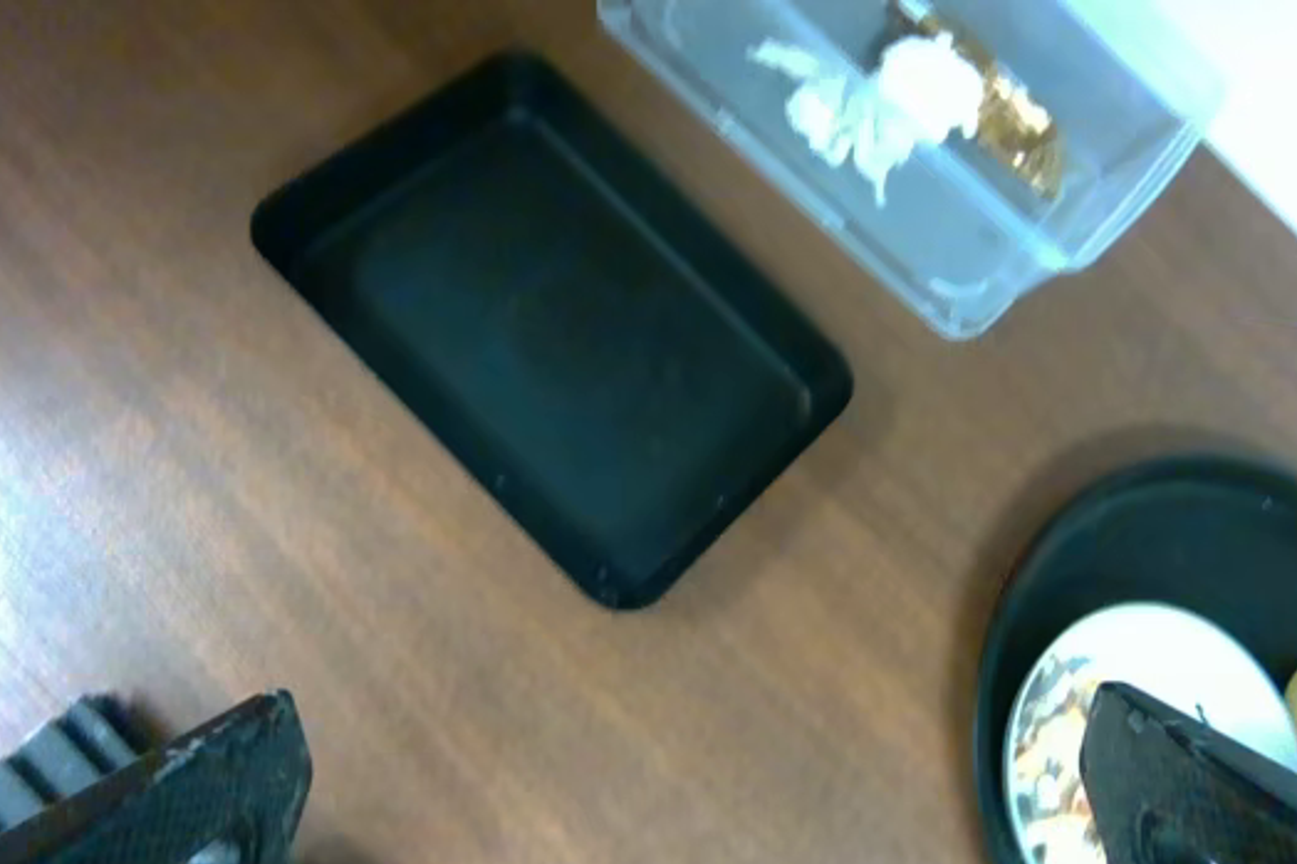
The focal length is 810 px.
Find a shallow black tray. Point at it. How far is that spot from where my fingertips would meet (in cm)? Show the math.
Where the fingertips would meet: at (694, 731), depth ≈ 9.5 cm
Shallow black tray: at (615, 372), depth ≈ 43.7 cm
Forward = object depth - fingertip depth = 43.7 - 9.5 = 34.2 cm
Right of the fingertips ≈ -4.7 cm
Down from the fingertips ≈ -7.4 cm
Straight-line distance = √(forward² + right² + down²) = √(34.2² + (-4.7)² + (-7.4)²) = 35.3 cm
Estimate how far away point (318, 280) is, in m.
0.415
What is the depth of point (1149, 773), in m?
0.082
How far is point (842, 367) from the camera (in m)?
0.439
